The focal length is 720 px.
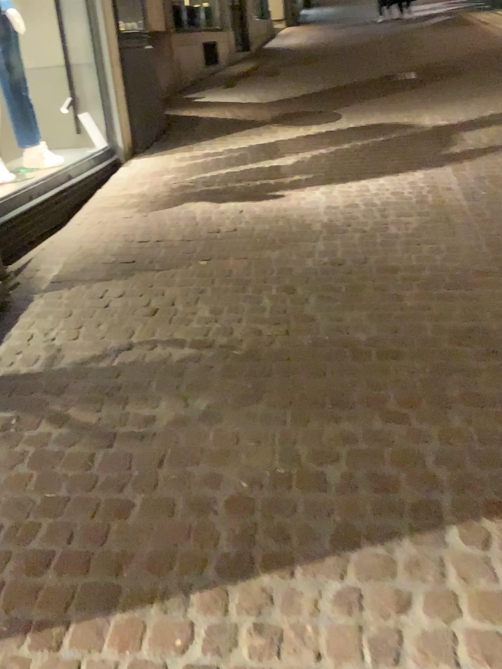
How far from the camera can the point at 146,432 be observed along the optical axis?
2.37m

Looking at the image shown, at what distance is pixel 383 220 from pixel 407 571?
270 cm

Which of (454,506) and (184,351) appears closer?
(454,506)

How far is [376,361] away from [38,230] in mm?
2598

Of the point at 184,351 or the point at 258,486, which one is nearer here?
the point at 258,486

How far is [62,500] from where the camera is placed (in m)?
2.10

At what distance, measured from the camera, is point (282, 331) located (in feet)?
9.64

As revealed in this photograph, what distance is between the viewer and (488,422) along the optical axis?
225 centimetres

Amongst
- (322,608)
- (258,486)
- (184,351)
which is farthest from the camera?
(184,351)

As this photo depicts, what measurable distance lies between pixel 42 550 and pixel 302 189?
3.42 meters

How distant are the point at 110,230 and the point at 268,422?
7.79 feet

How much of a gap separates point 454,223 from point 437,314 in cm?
117

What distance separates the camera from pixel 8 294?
11.7 feet

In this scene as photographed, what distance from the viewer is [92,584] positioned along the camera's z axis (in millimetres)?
1801

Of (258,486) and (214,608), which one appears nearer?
(214,608)

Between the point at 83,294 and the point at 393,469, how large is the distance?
1957mm

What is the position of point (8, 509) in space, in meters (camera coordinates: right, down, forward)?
(-0.69, 0.50, 2.08)

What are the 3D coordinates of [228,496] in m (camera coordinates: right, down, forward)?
(-0.06, 0.46, 2.04)

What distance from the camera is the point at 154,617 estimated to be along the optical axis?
5.54 feet

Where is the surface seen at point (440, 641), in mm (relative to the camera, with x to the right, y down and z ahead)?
(403, 651, 1552)

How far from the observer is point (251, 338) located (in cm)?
291

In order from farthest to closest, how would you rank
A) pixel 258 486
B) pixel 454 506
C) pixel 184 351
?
pixel 184 351 → pixel 258 486 → pixel 454 506

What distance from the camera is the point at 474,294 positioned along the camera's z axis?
3096mm
